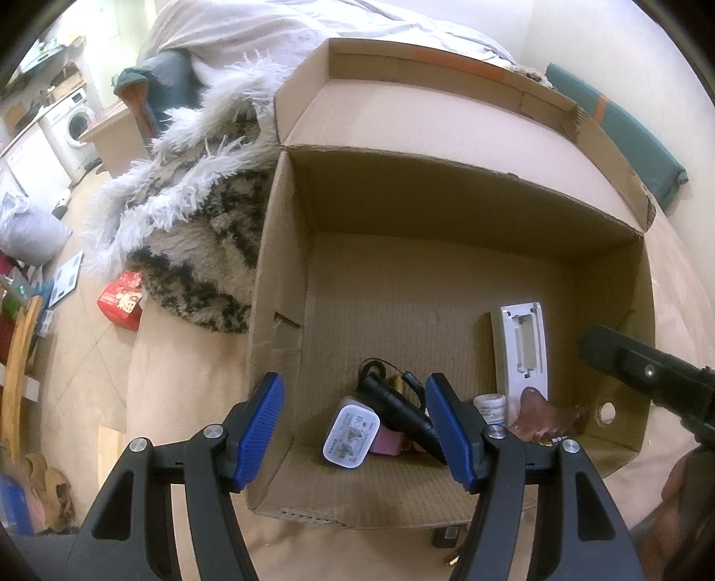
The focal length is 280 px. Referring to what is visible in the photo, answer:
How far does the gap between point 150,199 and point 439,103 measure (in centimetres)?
26.3

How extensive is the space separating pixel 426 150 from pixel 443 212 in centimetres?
5.6

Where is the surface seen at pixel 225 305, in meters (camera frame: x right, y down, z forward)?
(-0.113, 0.001, 0.223)

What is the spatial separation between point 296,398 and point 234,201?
15.6 cm

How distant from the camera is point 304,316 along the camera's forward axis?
211 mm

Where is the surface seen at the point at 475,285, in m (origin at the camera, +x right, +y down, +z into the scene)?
(0.103, -0.016, 0.218)

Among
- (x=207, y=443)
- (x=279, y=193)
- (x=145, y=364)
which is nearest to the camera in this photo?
(x=207, y=443)

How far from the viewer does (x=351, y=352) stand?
0.681ft

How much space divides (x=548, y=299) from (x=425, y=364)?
0.142 m

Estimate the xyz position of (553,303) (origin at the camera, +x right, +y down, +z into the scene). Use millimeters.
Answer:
(193, -1, 217)

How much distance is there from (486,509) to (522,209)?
0.559 feet

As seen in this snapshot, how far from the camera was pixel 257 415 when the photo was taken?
82mm

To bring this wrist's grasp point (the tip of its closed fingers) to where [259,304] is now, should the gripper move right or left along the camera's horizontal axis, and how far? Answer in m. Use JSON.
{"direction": "left", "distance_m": 0.040}

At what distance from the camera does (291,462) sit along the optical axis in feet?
0.518

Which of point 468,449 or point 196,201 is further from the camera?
point 196,201

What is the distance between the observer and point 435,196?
0.508ft

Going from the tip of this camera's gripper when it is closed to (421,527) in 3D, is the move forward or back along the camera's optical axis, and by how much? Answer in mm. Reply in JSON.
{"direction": "back", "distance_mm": 36}

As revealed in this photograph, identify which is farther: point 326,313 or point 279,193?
point 326,313

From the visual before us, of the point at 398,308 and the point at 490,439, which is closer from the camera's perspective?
the point at 490,439

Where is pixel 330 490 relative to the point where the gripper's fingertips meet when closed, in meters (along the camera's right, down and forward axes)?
(-0.013, 0.069, -0.004)

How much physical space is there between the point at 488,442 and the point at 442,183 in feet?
0.431

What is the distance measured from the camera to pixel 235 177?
17.9 centimetres

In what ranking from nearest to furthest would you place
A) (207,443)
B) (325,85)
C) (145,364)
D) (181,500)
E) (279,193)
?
(207,443) → (279,193) → (181,500) → (325,85) → (145,364)

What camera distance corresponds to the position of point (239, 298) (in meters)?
0.207

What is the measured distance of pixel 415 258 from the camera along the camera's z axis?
0.725 ft

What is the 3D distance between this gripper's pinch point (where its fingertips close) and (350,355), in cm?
7.7

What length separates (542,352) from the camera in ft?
0.618
